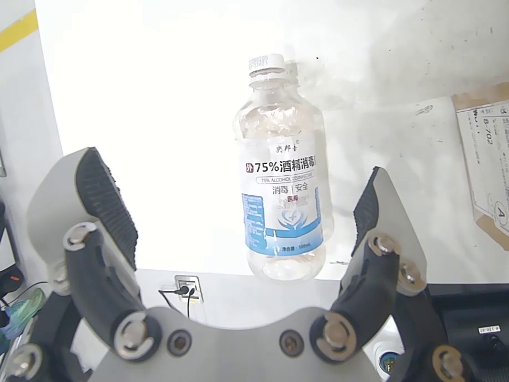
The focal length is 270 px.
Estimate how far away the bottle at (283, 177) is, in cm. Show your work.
Physical size ≈ 17.4 cm
Edges: (271, 54), (294, 280)
Size in pixels = √((294 − 271)² + (280 − 54)²) = 227 px
Distance = focal length × physical size / size in pixels = 270 × 17.4 / 227 = 20.7 cm
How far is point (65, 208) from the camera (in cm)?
9.2
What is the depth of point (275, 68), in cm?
20.1
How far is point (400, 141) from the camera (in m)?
0.213
